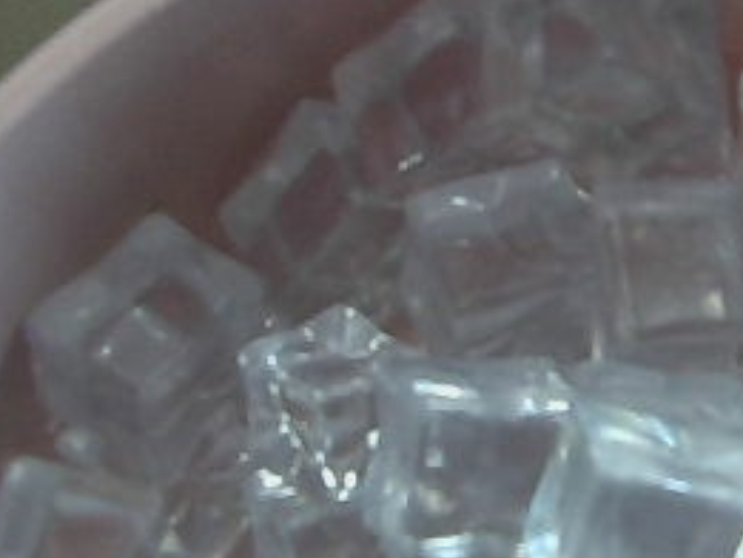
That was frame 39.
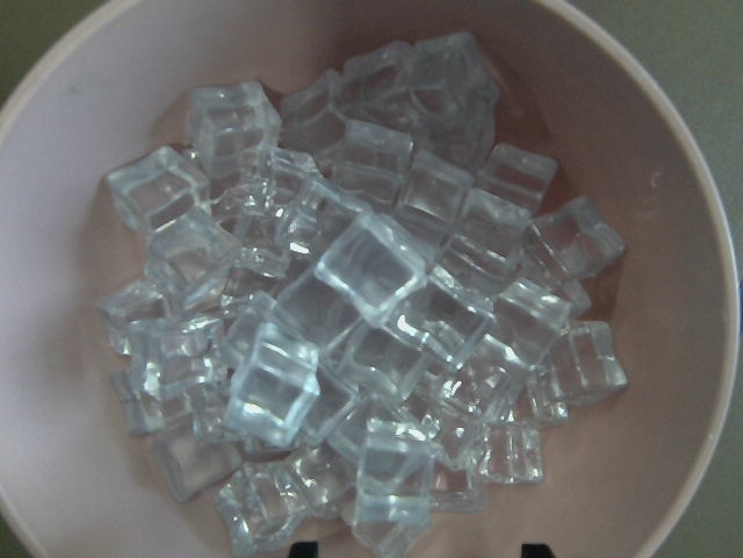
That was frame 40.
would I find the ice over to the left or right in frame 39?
Right.
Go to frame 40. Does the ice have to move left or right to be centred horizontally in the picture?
Right.
